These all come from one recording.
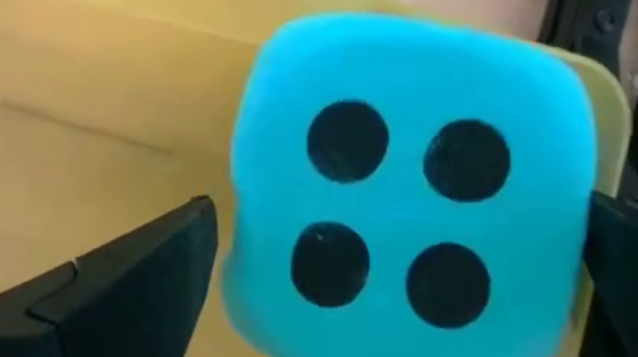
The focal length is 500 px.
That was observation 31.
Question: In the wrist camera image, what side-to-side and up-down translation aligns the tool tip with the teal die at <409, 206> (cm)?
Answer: left: 0.1 and up: 0.5

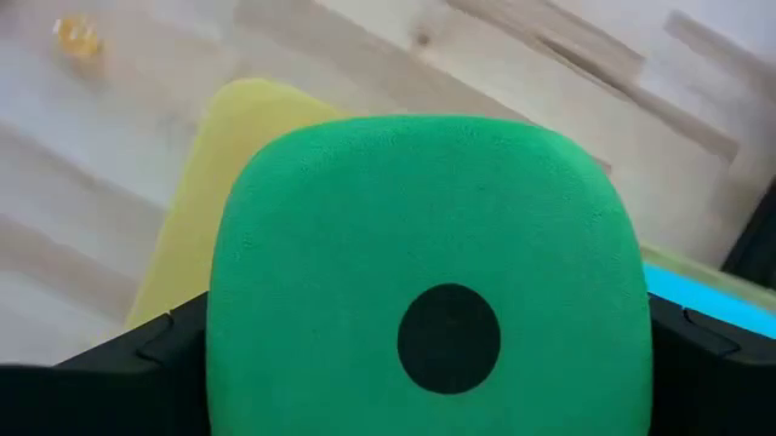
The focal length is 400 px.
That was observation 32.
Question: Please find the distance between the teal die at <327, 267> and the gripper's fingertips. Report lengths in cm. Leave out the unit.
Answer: 5.2

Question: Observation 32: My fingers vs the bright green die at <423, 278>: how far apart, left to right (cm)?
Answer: left: 0.5

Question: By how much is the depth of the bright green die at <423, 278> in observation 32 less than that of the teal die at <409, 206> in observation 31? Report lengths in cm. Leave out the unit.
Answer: 4.4

